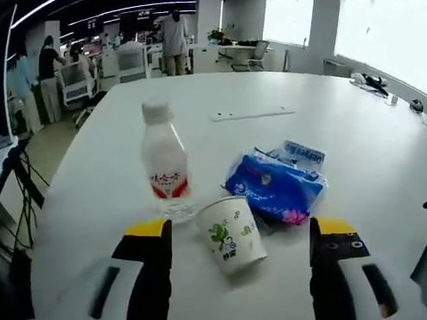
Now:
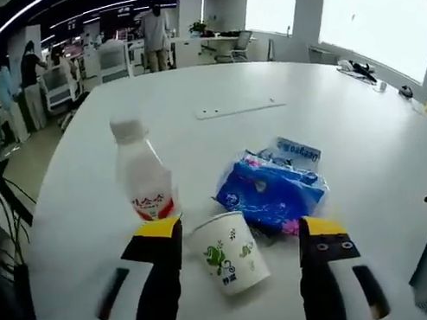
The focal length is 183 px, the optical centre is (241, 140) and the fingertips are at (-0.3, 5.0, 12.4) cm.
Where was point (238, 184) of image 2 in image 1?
[245, 175]
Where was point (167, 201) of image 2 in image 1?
[182, 181]
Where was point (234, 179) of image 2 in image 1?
[242, 171]
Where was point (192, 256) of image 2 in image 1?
[197, 236]
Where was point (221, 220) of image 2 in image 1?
[227, 203]
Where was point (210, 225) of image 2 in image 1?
[217, 206]
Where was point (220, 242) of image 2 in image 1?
[225, 220]
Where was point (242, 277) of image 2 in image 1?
[241, 253]
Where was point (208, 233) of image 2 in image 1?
[215, 212]
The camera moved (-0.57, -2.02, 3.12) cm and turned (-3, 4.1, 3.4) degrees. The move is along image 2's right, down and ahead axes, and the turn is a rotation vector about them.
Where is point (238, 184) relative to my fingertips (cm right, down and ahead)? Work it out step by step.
Match in image 1: (245, 175)
Lens distortion: small
With the camera's turn undone = (245, 175) rotated by (3, -4.1, -3.4) degrees = (234, 165)
Shift in y = 165 − 184 = -19 px
Pixels from centre = 165 − 140 = 25 px
Depth = (focal length × move down − pixels from centre × move ahead) ÷ shift = (183 × (-2.02) − 25 × 3.12) ÷ (-19) = (-369.66 − 78) ÷ (-19) = -447.66 ÷ (-19) = 23.6 cm
Right of the camera = (x − centre x) × depth ÷ focal length = (238 − 241) × 23.6 ÷ 183 = -0.4 cm
Down from the camera = (y − centre y) × depth ÷ focal length = (184 − 140) × 23.6 ÷ 183 = 5.7 cm
Offset = (right, down, depth) − fingertips = (-0.4, 5.7, 23.6) − (-0.3, 5.0, 12.4) = (-0.1, 0.7, 11.2) cm
Would the fingertips close on that exact spot? no
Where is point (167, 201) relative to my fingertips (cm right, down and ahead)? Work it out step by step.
Match in image 1: (182, 181)
Lens distortion: too large to triangulate
Depth by eye ≈ 16.2 cm
Right of the camera ≈ -7.3 cm
Down from the camera ≈ 6.0 cm
Offset = (right, down, depth) − fingertips = (-7.3, 6.0, 16.2) − (-0.3, 5.0, 12.4) = (-7.0, 1.0, 3.8) cm
Would the fingertips close on that exact spot? no
